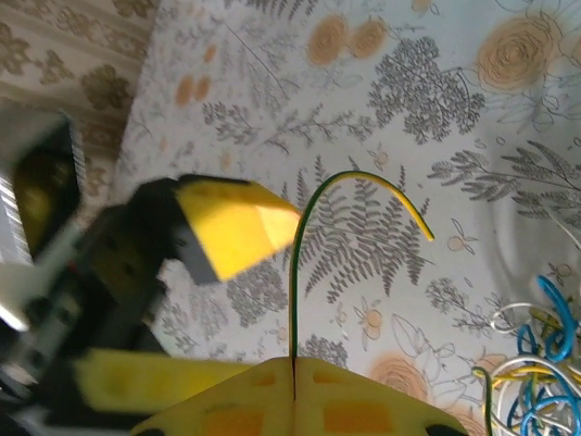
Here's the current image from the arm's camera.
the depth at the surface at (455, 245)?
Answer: The surface at (455, 245) sits about 22.7cm away.
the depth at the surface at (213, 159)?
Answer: The surface at (213, 159) sits about 41.4cm away.
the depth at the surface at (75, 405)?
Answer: The surface at (75, 405) sits about 11.7cm away.
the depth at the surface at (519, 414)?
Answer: The surface at (519, 414) sits about 19.2cm away.
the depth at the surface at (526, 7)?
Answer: The surface at (526, 7) sits about 22.0cm away.
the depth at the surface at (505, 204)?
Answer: The surface at (505, 204) sits about 21.2cm away.
